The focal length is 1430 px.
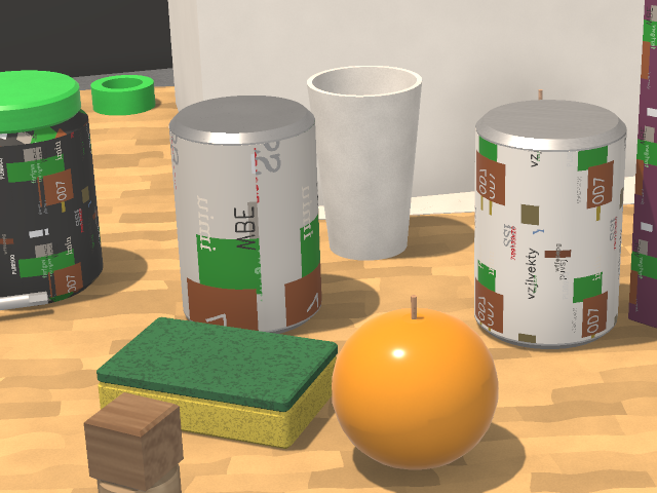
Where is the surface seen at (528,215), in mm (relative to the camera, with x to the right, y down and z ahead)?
(96, -15, 685)

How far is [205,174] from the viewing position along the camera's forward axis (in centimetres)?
70.3

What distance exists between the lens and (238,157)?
696mm

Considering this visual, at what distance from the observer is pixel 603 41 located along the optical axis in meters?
0.91

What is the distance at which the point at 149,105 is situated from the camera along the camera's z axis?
1121 mm

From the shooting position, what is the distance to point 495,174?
68.9 cm

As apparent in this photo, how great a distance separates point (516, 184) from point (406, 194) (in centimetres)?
14.6

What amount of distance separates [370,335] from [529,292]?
0.13 metres

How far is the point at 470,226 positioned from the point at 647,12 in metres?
0.23

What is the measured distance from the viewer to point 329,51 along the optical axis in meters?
0.87

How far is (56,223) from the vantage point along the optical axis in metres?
0.77

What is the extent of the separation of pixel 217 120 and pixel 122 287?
0.445 ft

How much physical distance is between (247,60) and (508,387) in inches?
11.58

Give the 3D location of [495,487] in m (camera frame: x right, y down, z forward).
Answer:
(0.070, 0.101, 0.596)

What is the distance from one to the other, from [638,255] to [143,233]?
0.31 meters

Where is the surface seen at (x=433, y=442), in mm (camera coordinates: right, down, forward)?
(43, 80, 581)

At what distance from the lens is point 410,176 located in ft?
2.69

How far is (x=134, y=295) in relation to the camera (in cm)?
79.2
